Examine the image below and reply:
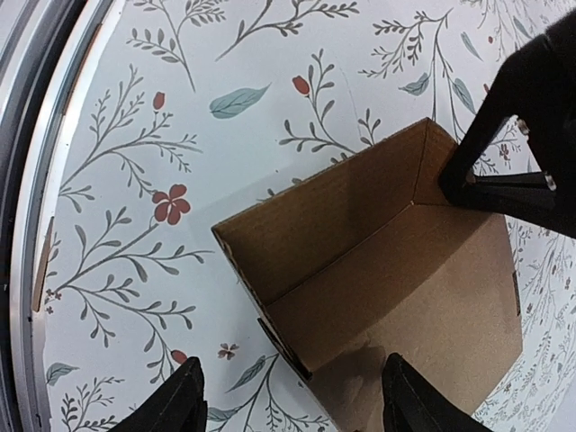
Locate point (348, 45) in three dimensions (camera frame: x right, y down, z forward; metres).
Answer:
(0.033, -0.093, 0.150)

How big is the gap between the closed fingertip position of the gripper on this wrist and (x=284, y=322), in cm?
2.8

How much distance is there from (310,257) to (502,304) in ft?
0.313

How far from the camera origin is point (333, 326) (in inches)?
4.04

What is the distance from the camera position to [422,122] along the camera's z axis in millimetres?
128

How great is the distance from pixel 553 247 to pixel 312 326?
0.289 metres

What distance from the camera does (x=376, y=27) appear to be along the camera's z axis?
154 mm

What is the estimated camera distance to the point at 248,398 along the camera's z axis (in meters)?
0.154

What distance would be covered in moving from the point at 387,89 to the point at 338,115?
0.037 meters

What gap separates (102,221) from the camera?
12.5 centimetres

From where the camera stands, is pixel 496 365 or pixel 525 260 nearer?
pixel 496 365

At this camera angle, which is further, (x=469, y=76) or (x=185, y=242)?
(x=469, y=76)

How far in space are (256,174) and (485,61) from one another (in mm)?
196

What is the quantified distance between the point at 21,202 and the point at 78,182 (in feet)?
0.166

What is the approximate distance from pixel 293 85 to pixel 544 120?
0.114 m

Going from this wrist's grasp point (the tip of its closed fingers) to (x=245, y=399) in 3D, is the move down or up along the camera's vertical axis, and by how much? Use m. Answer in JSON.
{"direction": "down", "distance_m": 0.054}

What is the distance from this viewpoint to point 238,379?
15.1 centimetres

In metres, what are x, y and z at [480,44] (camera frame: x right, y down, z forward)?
(0.146, -0.130, 0.179)

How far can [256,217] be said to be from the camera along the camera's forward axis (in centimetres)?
10.8

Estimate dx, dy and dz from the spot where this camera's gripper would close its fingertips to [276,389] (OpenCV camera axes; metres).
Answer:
(-0.009, 0.049, 0.065)

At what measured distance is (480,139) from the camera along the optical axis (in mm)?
98

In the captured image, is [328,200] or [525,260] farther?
[525,260]

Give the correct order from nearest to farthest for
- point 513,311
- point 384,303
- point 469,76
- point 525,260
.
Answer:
1. point 384,303
2. point 513,311
3. point 469,76
4. point 525,260

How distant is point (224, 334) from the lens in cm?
14.7

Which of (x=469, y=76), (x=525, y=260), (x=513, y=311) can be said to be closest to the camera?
(x=513, y=311)

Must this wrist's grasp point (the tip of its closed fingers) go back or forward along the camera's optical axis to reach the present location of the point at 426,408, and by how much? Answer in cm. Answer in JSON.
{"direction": "back", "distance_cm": 3.4}

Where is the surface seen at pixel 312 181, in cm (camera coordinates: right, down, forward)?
(0.9, -1.2, 11.3)
